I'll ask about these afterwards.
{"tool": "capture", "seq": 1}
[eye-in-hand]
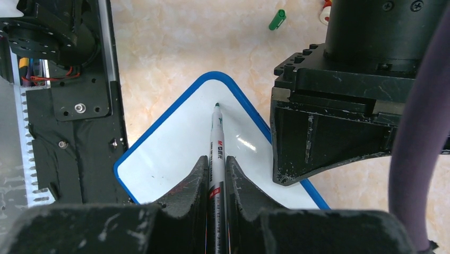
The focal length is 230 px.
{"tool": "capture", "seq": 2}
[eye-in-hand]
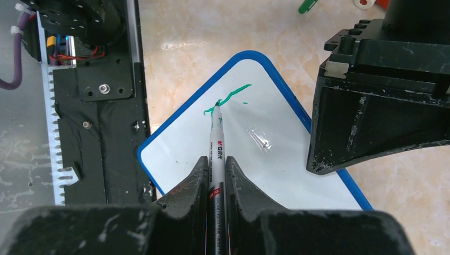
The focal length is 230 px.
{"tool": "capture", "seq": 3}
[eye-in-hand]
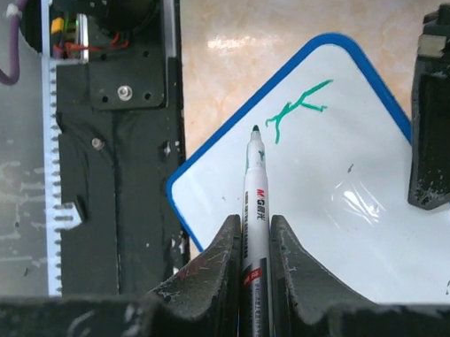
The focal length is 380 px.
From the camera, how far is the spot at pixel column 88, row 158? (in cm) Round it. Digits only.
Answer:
37
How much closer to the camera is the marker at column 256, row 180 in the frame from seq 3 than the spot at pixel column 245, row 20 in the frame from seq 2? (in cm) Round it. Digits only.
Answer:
18
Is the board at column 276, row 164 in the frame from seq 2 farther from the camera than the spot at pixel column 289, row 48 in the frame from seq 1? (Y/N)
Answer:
N
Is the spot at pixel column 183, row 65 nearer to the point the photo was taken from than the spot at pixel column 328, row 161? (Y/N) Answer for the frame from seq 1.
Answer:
N
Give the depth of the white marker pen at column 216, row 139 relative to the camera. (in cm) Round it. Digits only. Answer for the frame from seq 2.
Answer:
15
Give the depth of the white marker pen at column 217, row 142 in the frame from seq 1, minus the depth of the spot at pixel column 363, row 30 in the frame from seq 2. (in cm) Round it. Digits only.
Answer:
3
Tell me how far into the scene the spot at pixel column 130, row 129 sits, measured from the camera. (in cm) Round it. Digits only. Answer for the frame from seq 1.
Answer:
32
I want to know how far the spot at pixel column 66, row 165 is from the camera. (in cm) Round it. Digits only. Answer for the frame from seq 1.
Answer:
30
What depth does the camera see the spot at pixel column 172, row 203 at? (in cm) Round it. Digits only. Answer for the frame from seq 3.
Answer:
34
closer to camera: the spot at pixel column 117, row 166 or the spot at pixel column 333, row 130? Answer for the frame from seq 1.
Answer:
spot at pixel column 333, row 130
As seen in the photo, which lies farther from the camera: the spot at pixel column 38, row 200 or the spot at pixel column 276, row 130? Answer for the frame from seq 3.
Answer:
spot at pixel column 38, row 200
